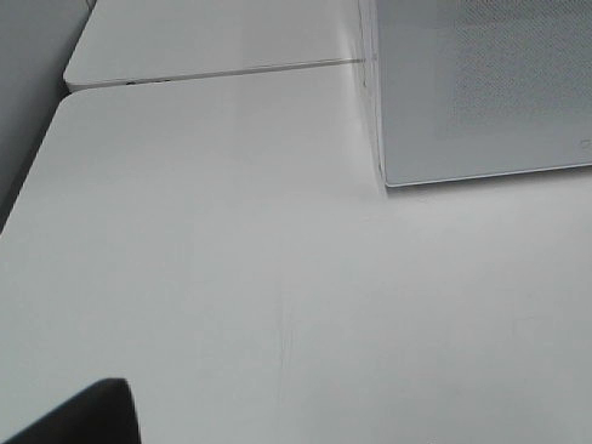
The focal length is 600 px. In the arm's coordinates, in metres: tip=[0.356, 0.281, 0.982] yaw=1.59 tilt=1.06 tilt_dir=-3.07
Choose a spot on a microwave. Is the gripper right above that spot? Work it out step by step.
Microwave: pixel (484, 87)
Where the gripper would land: below the image
Offset right in the image: about 0.075 m
Offset up in the image: about 0.345 m
Image right, in the arm's axes = (cos(yaw), sin(yaw)) = (cos(1.59), sin(1.59)) = (-0.019, 1.000)
Image up, in the arm's axes = (-sin(yaw), cos(yaw)) = (-1.000, -0.019)
Move = offset right * image right + offset up * image up = 0.075 * (-0.019, 1.000) + 0.345 * (-1.000, -0.019) = (-0.346, 0.068) m
Target = tip + move = (0.356, 0.281) + (-0.346, 0.068) = (0.010, 0.349) m
Length of the move = sqrt((-0.346)^2 + 0.068^2) = 0.353 m
Lined up (within 0.02 m)? 0.353 >= 0.02, so no
